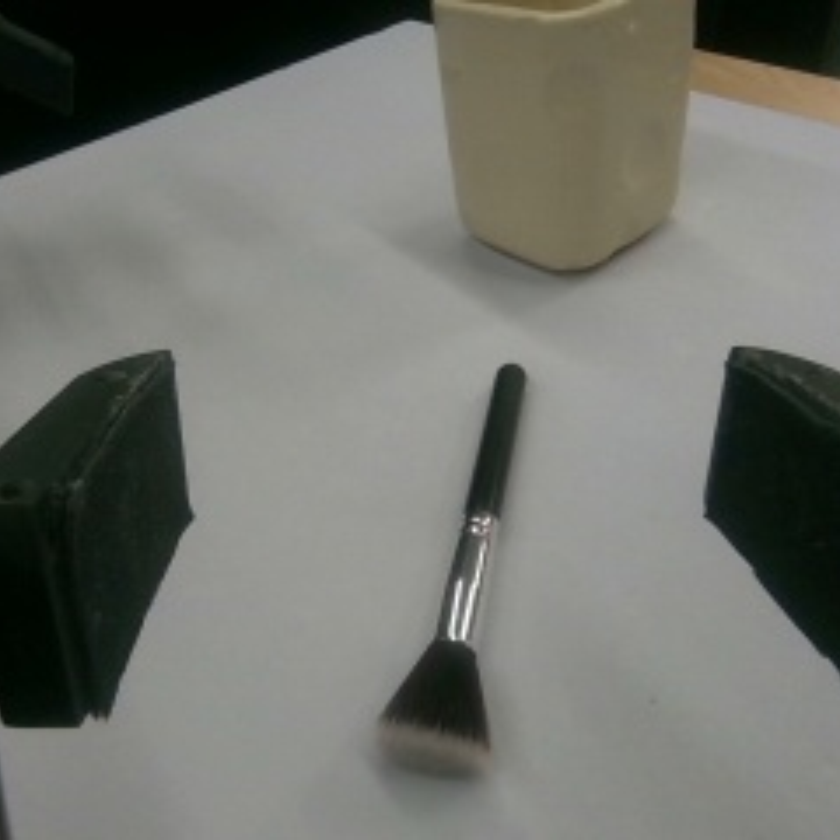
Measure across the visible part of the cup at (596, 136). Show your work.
Actual size ~ 9.5 cm
Opposite edges: (449, 136), (680, 136)
Size in the image = 680 - 449 = 231 px
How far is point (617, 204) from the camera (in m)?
0.31
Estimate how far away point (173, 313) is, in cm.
36.6
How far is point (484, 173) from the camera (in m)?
0.33
